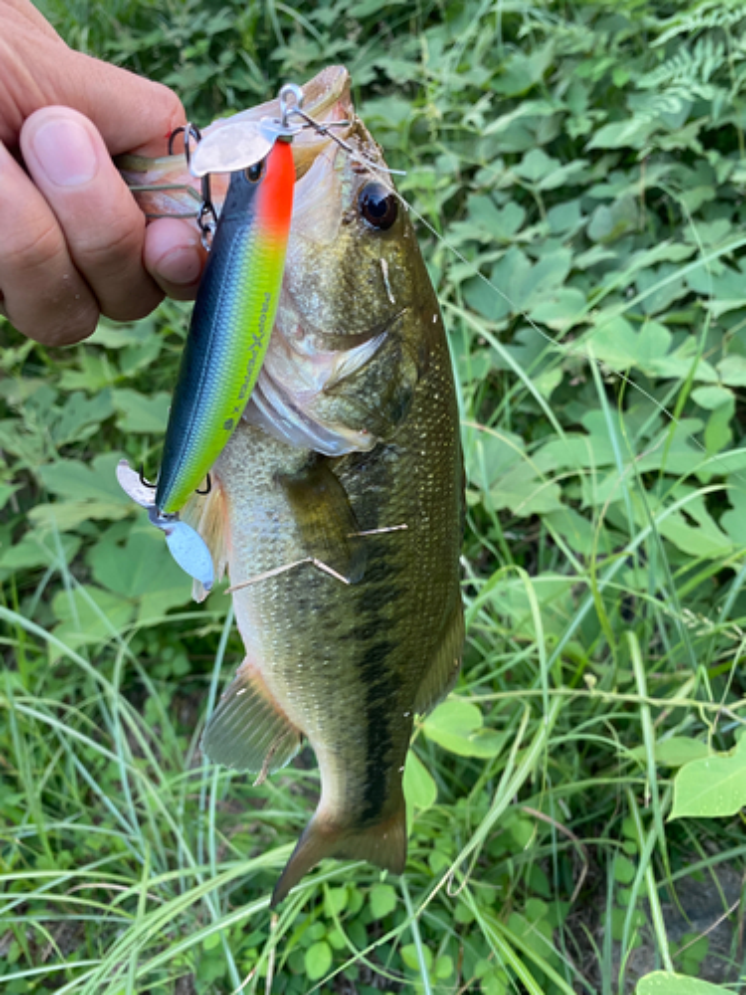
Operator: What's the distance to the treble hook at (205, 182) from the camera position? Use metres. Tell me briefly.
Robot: 0.169 m.
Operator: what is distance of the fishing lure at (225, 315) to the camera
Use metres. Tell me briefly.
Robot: Roughly 0.159 m.
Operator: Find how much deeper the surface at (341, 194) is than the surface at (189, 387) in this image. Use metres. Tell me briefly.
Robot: Approximately 0.025 m.
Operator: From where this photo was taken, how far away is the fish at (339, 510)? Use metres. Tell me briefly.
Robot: 0.203 m.
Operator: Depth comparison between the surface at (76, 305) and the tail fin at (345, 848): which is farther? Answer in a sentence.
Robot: My answer is the tail fin at (345, 848).
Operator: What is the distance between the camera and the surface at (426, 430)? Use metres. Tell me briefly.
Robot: Depth: 0.206 m.
